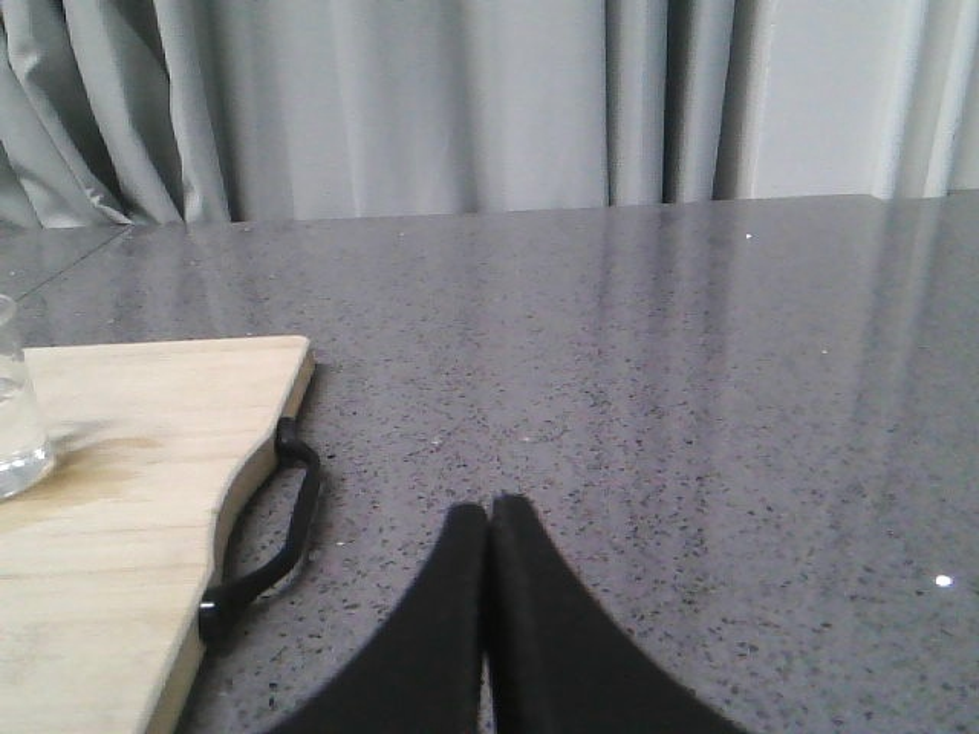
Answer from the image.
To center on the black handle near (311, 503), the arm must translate left.
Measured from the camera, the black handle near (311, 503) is 26.6 cm away.
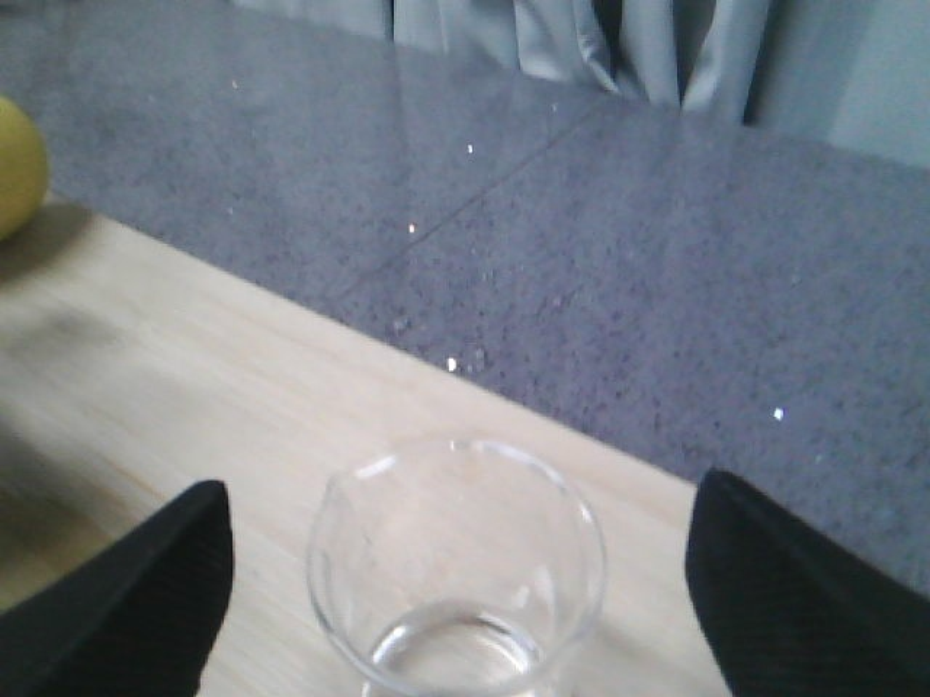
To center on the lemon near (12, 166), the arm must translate left.
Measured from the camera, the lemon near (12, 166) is 27.0 cm away.
